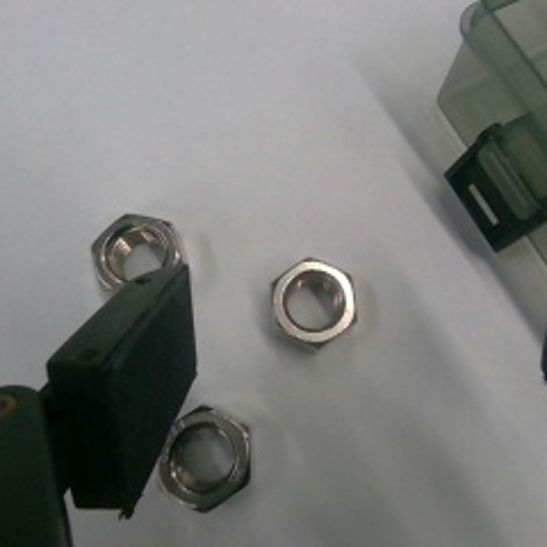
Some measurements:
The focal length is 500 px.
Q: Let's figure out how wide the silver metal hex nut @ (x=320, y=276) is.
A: 20 mm
